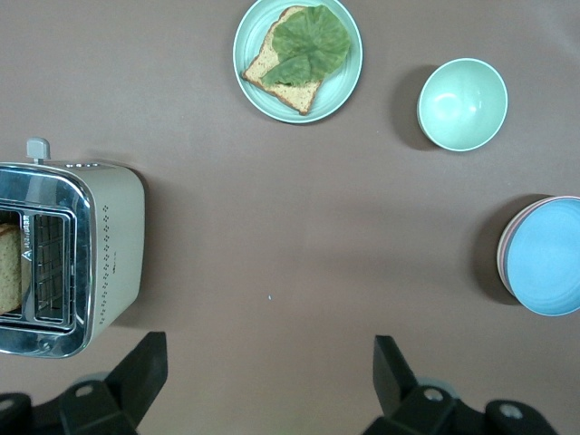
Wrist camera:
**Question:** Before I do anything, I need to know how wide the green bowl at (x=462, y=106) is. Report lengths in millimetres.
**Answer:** That'd be about 131 mm.

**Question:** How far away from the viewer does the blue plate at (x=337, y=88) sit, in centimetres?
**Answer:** I'd estimate 55.8 cm.

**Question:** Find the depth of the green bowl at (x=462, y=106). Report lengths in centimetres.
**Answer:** It's 56.0 cm away.

